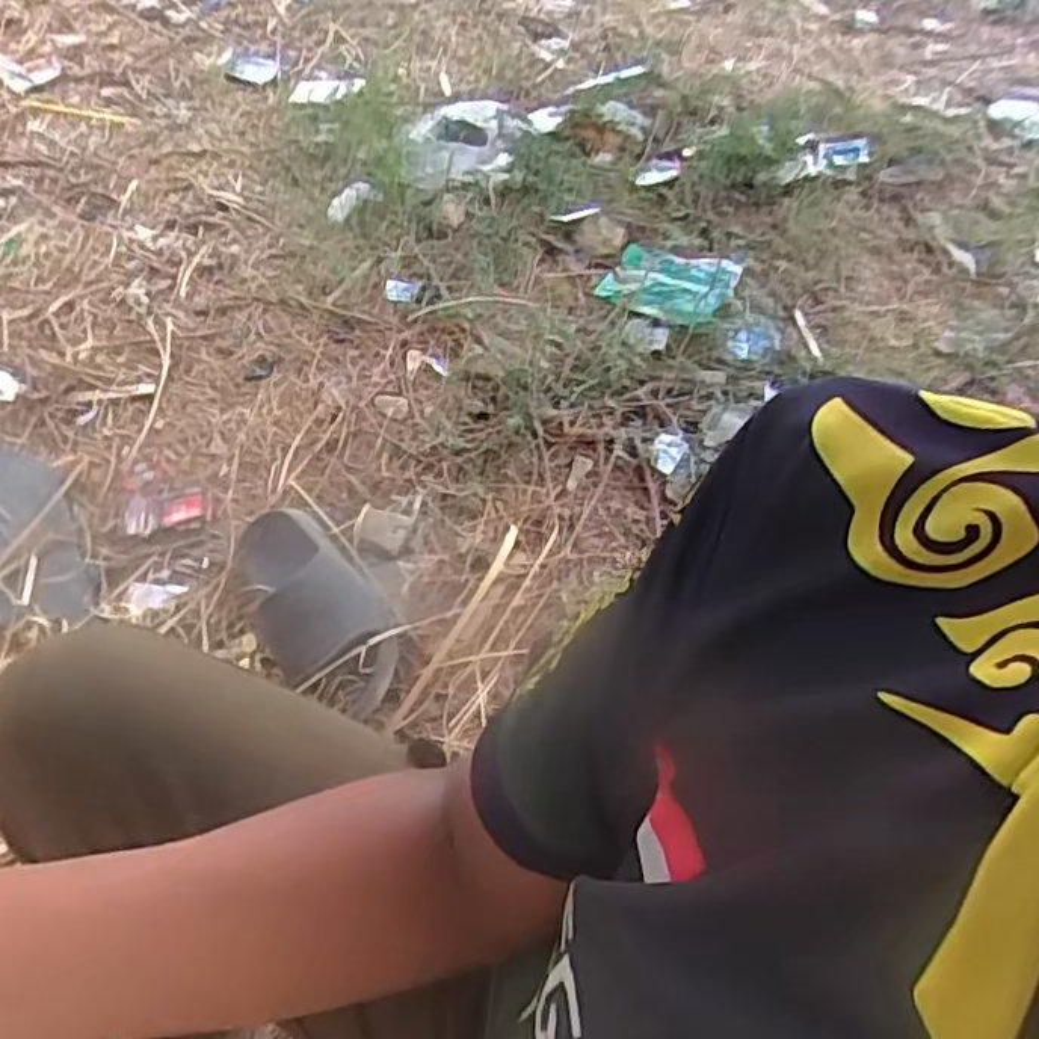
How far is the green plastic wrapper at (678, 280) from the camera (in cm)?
124.1
